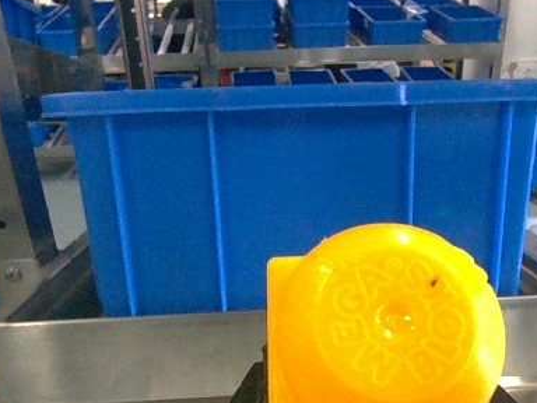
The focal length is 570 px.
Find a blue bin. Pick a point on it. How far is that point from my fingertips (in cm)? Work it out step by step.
Where the fingertips would meet: pixel (360, 386), depth ≈ 10.0 cm
Blue bin: pixel (313, 178), depth ≈ 39.1 cm
Ahead = object depth - fingertip depth = 39.1 - 10.0 = 29.1 cm
Right of the fingertips ≈ -0.7 cm
Down from the fingertips ≈ -7.8 cm
Straight-line distance = √(ahead² + right² + down²) = √(29.1² + (-0.7)² + (-7.8)²) = 30.1 cm
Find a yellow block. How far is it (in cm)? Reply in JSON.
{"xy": [390, 400], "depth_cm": 6.6}
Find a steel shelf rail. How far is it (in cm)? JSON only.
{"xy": [188, 356], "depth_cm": 42.2}
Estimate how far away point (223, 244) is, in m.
0.401
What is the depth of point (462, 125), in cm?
38.9
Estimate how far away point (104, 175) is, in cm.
37.8
